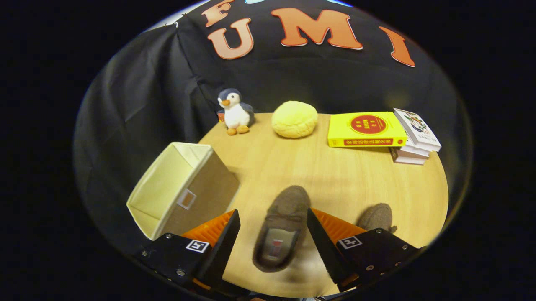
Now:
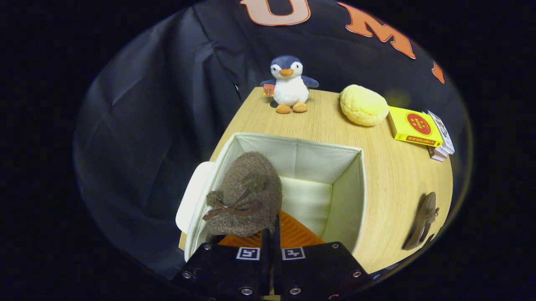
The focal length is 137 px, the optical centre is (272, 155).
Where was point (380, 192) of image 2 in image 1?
hidden
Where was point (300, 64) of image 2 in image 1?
[235, 94]
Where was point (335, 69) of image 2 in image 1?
[284, 91]
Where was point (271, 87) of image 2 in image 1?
[222, 115]
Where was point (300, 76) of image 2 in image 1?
[238, 104]
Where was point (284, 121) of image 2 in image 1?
[229, 141]
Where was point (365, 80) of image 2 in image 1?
[312, 95]
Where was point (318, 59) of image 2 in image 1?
[270, 85]
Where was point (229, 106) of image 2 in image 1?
hidden
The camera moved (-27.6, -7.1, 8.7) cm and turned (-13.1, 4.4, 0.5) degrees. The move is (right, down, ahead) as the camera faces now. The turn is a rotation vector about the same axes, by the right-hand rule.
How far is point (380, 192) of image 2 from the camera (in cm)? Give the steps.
In image 1: hidden, so can't triangulate
Depth by eye ≈ 27.4 cm
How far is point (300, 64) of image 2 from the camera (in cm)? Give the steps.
In image 1: (235, 94)
Lens distortion: too large to triangulate
Depth by eye ≈ 32.9 cm
